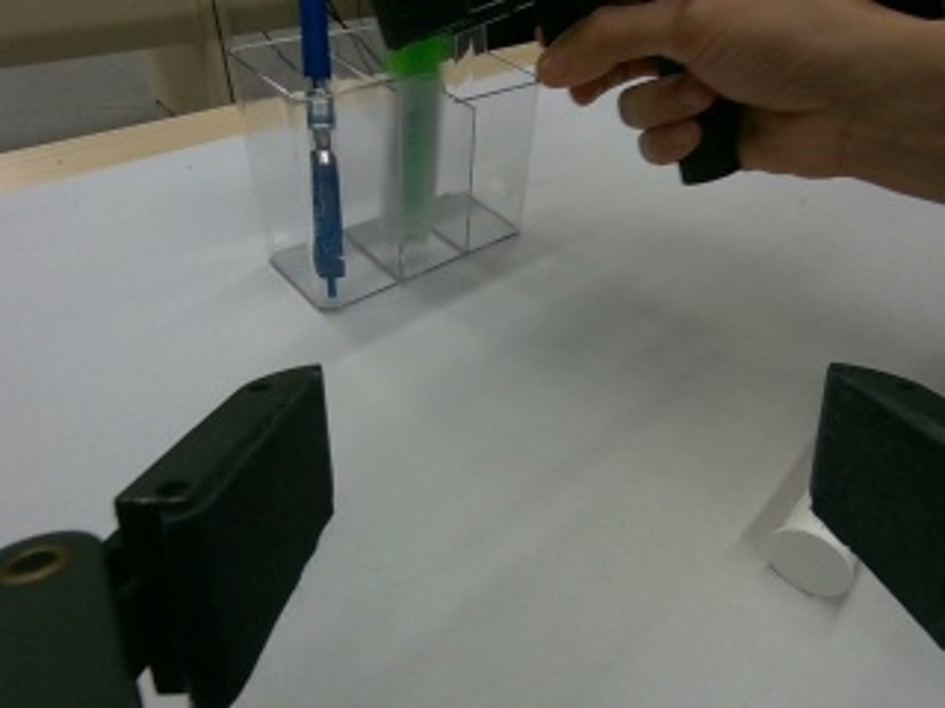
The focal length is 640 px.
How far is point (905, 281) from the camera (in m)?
0.366
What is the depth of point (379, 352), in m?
0.282
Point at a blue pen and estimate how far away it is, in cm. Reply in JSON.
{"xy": [317, 45], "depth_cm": 26.8}
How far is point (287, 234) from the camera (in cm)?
28.8
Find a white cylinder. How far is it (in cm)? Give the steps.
Position in the image: (810, 559)
Endpoints: (785, 523), (837, 595)
Size in the image = √((837 − 785)² + (595 − 523)²) = 89 px
Physical size ≈ 2.9 cm
Depth = focal length × physical size / size in the image = 640 × 2.9 / 89 = 20.9 cm
